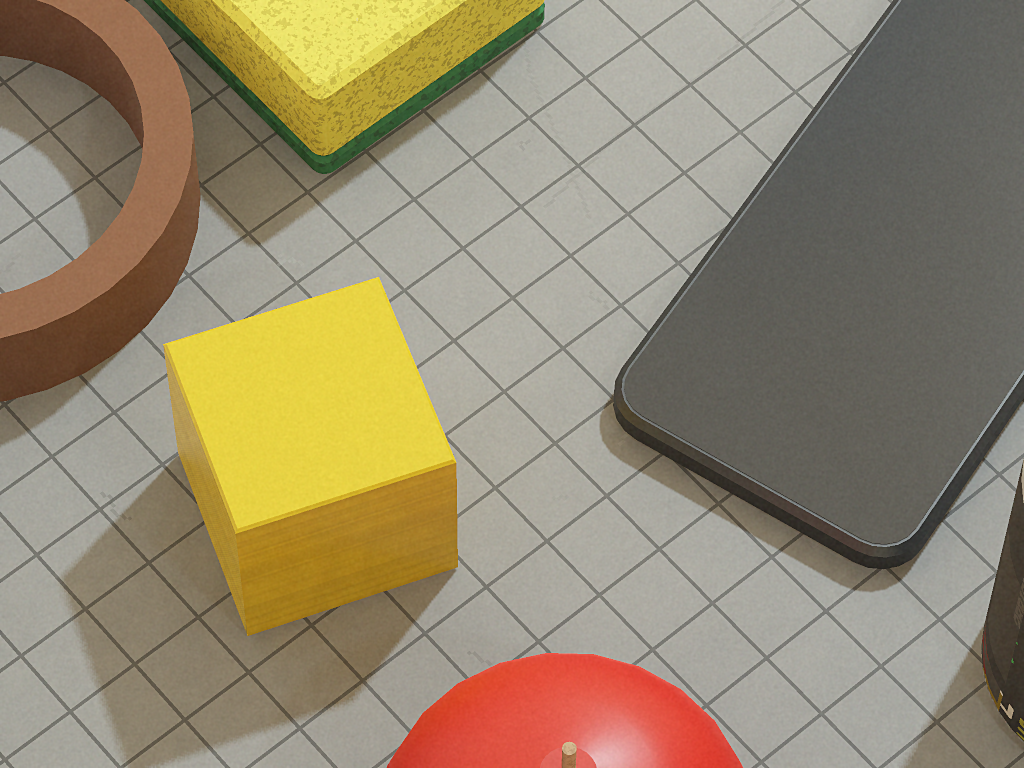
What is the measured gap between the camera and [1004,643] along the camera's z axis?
0.75 metres

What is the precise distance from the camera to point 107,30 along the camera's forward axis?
82.7cm

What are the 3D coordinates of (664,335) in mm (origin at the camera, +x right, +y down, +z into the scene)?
(31, -10, 809)

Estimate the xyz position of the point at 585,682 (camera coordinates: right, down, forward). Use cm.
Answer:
(1.3, 5.3, 71.2)

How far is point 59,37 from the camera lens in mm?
839

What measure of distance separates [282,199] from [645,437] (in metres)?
0.10

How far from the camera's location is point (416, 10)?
2.694ft

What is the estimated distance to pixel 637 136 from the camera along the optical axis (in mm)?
843

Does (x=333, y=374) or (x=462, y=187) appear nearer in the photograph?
(x=333, y=374)

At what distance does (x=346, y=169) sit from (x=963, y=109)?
12.9 centimetres

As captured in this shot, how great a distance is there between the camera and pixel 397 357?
2.509 feet

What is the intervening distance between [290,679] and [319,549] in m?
0.03

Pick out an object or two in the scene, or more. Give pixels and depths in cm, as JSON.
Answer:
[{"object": "cube", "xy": [314, 455], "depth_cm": 75.4}]

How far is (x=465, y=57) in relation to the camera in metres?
0.84

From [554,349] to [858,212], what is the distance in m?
0.07

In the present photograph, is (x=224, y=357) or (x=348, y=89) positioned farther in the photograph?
(x=348, y=89)

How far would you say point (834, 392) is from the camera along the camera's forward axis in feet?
2.63
